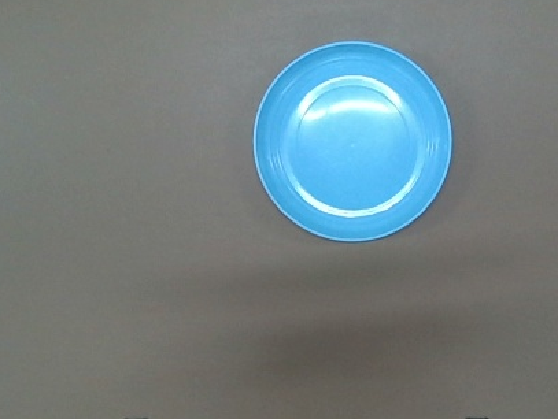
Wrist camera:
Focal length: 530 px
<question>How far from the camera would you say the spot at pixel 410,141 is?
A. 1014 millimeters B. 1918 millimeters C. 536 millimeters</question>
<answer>C</answer>
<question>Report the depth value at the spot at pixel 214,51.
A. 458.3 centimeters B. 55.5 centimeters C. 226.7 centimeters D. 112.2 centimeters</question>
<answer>B</answer>
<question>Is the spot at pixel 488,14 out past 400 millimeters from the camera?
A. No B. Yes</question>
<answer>B</answer>
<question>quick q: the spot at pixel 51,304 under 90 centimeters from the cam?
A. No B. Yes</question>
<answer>B</answer>
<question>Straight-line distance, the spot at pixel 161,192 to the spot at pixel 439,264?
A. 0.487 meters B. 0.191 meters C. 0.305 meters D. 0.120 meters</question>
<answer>C</answer>
